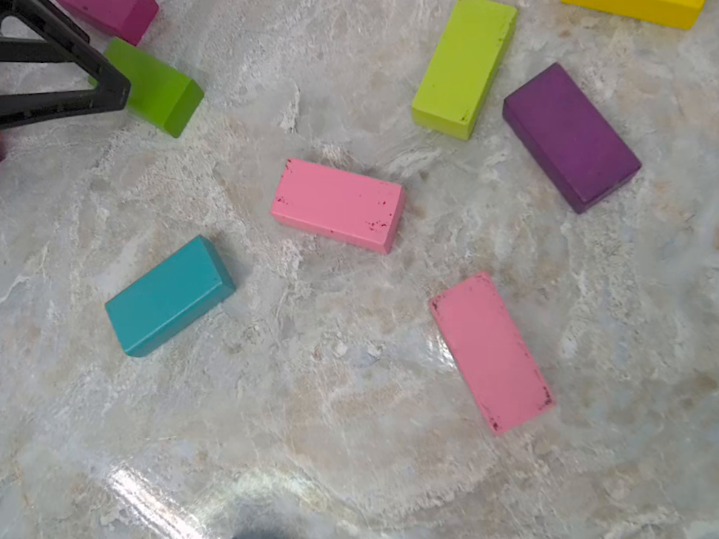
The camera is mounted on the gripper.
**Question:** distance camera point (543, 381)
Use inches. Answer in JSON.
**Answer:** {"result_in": 8}

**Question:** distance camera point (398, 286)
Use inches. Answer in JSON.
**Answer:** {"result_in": 9}

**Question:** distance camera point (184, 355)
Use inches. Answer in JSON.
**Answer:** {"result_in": 10}

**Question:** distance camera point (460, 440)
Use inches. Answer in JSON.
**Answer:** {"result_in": 9}

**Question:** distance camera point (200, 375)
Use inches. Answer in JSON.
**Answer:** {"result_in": 10}

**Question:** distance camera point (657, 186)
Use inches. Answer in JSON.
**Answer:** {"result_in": 9}

